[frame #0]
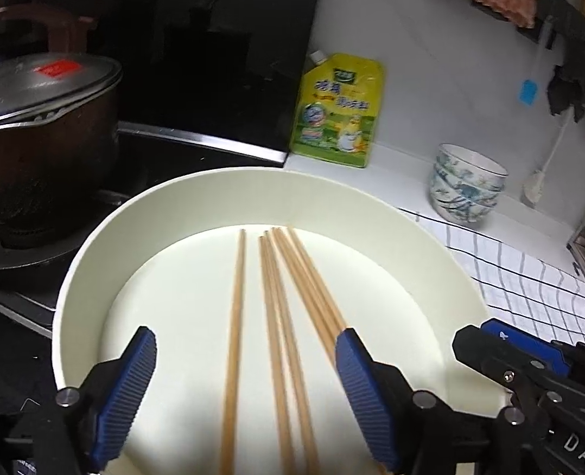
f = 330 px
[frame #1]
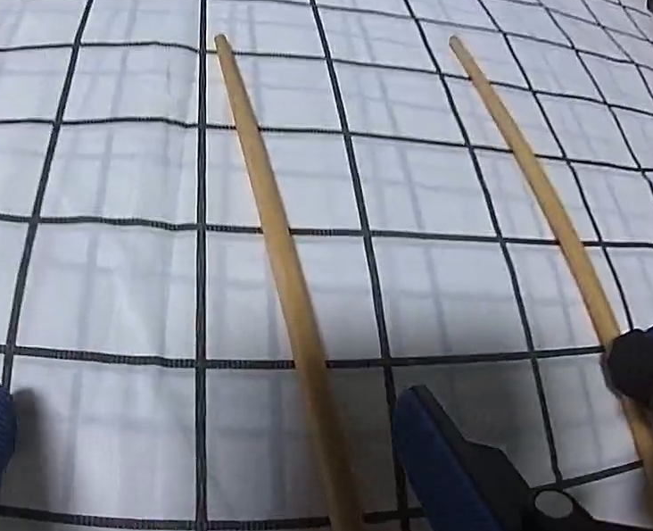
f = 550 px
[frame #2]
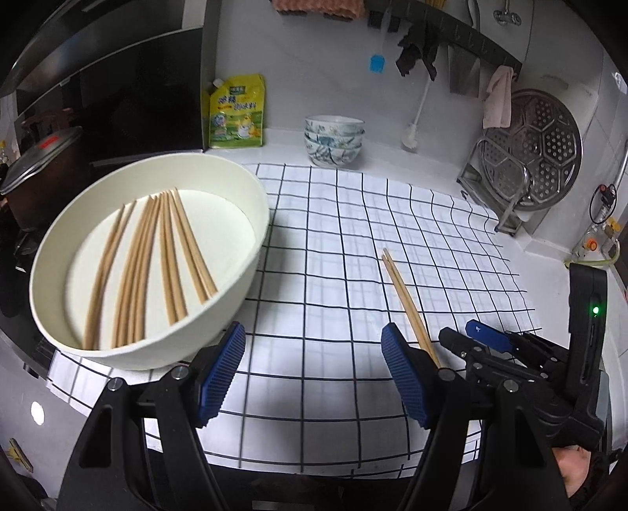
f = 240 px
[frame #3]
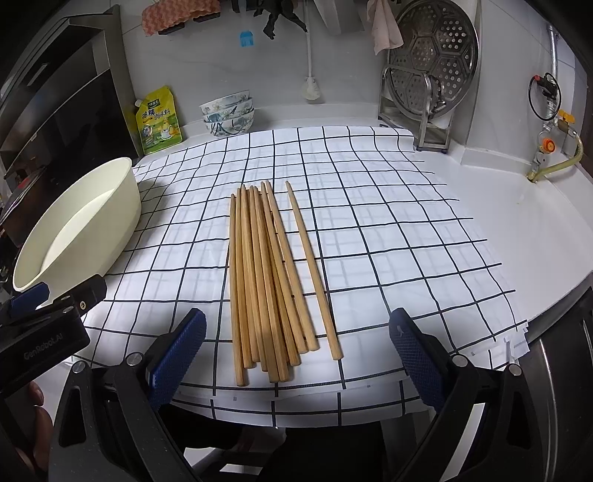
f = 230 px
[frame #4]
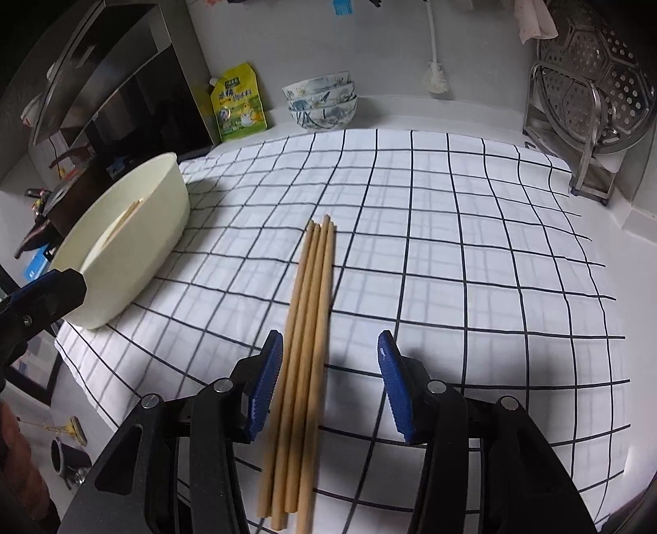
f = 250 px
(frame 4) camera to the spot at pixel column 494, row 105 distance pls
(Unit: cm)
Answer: 31.4 cm
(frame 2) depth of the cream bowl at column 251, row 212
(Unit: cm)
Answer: 27.0 cm
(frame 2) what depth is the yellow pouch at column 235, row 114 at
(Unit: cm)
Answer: 44.0 cm
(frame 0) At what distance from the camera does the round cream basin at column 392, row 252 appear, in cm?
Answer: 30.0 cm
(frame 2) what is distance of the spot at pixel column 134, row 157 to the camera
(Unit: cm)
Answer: 42.8 cm
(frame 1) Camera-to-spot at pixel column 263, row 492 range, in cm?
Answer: 11.4 cm
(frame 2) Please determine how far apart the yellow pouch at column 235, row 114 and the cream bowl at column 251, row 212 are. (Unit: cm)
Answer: 33.6 cm
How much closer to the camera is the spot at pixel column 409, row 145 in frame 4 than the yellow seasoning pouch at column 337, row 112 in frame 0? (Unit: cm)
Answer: 21.5 cm
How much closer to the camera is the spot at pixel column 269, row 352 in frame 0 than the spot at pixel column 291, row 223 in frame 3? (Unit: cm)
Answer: 3.7 cm
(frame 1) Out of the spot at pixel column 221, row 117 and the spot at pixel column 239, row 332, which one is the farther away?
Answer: the spot at pixel column 221, row 117
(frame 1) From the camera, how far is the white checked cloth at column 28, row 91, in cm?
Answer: 15.6 cm
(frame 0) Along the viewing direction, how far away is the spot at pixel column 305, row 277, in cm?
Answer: 27.3 cm
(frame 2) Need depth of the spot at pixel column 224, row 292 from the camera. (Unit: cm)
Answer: 15.0 cm
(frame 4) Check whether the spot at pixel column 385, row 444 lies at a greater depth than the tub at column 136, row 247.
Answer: no
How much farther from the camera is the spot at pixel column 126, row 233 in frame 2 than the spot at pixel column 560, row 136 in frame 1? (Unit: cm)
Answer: 3.2 cm
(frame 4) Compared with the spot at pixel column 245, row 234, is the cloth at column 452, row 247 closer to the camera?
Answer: yes
